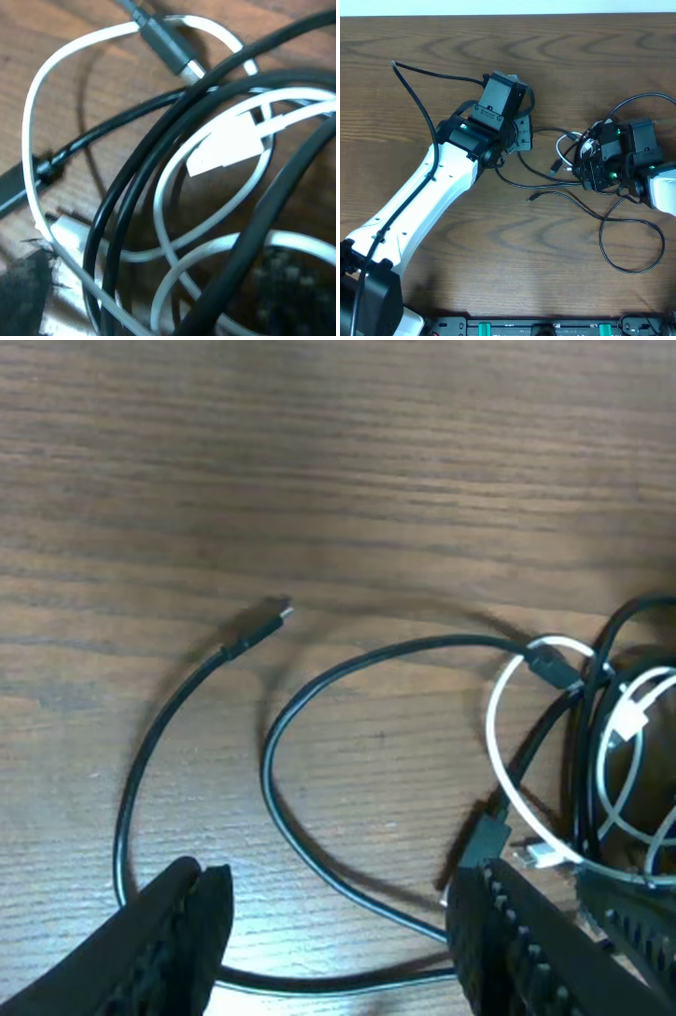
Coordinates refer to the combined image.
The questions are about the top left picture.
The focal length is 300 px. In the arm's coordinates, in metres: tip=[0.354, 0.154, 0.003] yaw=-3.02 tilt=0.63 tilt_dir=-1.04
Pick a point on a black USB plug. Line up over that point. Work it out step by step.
Black USB plug: pixel (4, 197)
Going straight down, the gripper lands at: (160, 268)
Error right in the image ≈ -0.065 m
Error up in the image ≈ 0.026 m
Image right, in the arm's axes = (cos(yaw), sin(yaw)) = (cos(-3.02), sin(-3.02)) = (-0.993, -0.121)
Image up, in the arm's axes = (-sin(yaw), cos(yaw)) = (0.121, -0.993)
Move = error right * image right + error up * image up = -0.065 * (-0.993, -0.121) + 0.026 * (0.121, -0.993) = (0.068, -0.018) m
Goal = tip + move = (0.354, 0.154) + (0.068, -0.018) = (0.422, 0.136) m
Length of the move = sqrt(0.068^2 + (-0.018)^2) = 0.070 m
Lined up before the move (within 0.02 m)? 0.070 >= 0.02, so no
